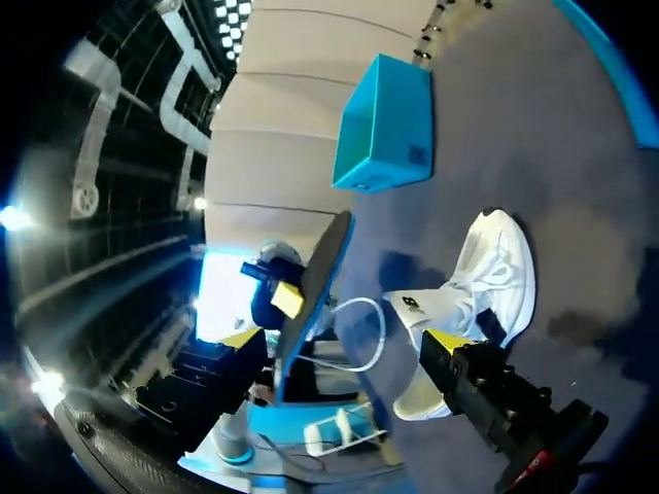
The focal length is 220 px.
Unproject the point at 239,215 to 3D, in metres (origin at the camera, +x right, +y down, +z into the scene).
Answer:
(-0.963, -0.347, 1.806)

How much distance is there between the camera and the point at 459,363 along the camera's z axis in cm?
6.7

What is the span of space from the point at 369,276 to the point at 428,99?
0.548 meters

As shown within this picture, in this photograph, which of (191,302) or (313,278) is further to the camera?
(191,302)

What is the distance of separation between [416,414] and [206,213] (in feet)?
7.041

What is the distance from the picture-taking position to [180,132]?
359.8cm

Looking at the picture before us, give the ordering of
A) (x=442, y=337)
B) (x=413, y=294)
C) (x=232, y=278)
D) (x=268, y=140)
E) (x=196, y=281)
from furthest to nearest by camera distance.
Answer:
1. (x=196, y=281)
2. (x=232, y=278)
3. (x=268, y=140)
4. (x=413, y=294)
5. (x=442, y=337)

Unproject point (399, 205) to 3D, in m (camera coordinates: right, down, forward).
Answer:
(0.142, -0.125, 0.542)

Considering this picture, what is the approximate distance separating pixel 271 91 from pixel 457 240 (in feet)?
6.915

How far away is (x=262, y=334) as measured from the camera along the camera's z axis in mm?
102

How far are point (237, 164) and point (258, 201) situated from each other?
15.70 inches

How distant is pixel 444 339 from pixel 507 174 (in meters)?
0.271

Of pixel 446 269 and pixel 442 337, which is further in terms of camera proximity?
pixel 446 269

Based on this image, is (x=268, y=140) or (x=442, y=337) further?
(x=268, y=140)

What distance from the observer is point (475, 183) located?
290mm

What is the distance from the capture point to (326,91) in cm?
167.3

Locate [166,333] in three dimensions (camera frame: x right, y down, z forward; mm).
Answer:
(-5199, 2355, 4403)

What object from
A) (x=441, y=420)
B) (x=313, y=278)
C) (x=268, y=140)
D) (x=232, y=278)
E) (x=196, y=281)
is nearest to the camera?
(x=313, y=278)

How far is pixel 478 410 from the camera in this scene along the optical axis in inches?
1.84

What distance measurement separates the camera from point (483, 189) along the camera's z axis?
10.75 inches

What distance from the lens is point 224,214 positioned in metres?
1.775

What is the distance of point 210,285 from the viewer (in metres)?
1.685

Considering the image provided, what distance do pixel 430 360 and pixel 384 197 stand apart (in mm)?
586
